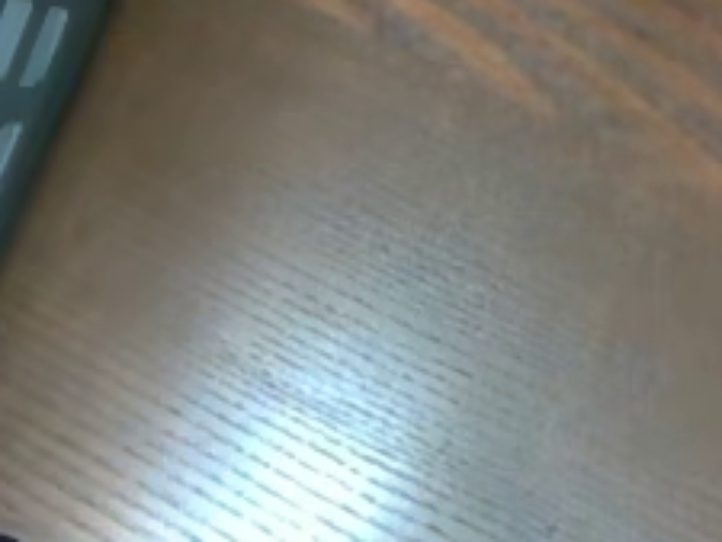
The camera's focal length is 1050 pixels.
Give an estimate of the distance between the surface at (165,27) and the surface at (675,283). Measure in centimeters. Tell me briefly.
Best guess: 16.7 cm.
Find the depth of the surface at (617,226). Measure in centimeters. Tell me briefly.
About 29.6 cm.
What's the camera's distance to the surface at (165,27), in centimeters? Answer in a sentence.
It's about 31.4 cm away.
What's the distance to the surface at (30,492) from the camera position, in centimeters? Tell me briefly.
Around 34.3 cm.
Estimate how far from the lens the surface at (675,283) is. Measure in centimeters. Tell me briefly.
Maybe 29.5 cm.
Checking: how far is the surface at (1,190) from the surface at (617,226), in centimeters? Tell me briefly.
Straight line: 16.8 cm.
